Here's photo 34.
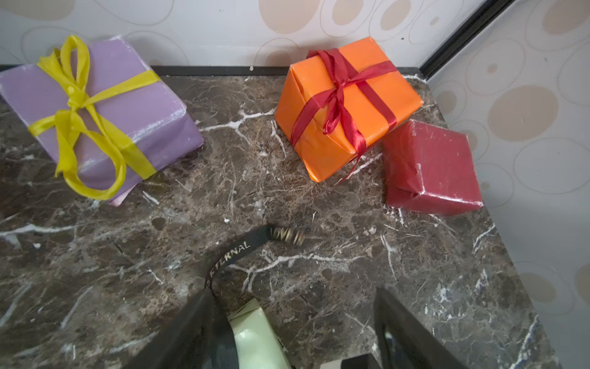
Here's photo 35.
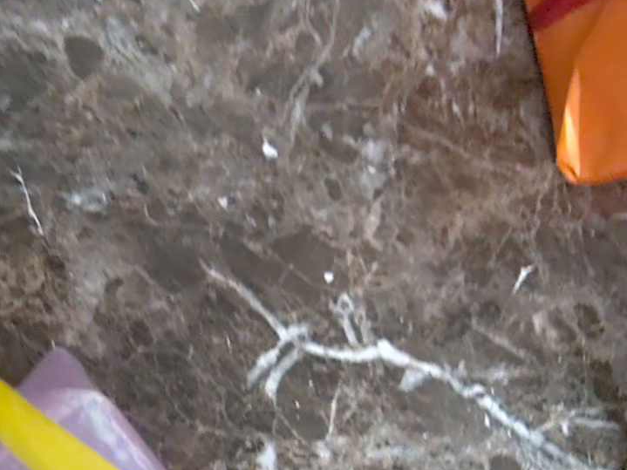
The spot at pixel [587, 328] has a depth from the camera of 323 mm.
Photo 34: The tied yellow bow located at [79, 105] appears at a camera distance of 209 mm.
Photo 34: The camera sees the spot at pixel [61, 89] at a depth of 215 mm.
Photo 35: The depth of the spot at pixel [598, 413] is 316 mm.
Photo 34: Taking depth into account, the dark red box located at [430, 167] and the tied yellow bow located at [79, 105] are 460 mm apart.
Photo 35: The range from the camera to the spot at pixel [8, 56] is 210 mm.
